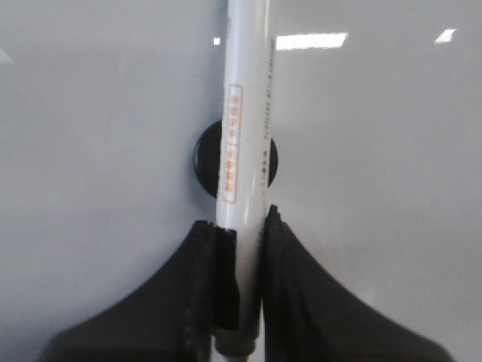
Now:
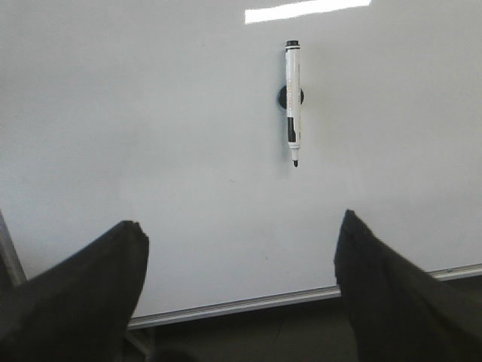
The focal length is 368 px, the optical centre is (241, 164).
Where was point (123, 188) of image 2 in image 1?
out of view
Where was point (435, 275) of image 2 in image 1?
out of view
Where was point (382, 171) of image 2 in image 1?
out of view
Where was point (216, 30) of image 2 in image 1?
out of view
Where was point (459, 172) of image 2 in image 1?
out of view
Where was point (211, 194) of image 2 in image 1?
out of view
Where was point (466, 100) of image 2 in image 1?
out of view
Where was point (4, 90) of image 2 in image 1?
out of view
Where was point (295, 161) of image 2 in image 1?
out of view
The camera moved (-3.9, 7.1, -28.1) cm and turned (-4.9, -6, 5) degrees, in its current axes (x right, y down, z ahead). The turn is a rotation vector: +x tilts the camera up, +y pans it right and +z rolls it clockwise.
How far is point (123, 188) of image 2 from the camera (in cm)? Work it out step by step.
In image 1: out of view, so can't triangulate
Estimated depth ≈ 44.5 cm
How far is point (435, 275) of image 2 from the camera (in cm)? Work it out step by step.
In image 1: out of view, so can't triangulate
Estimated depth ≈ 50.1 cm
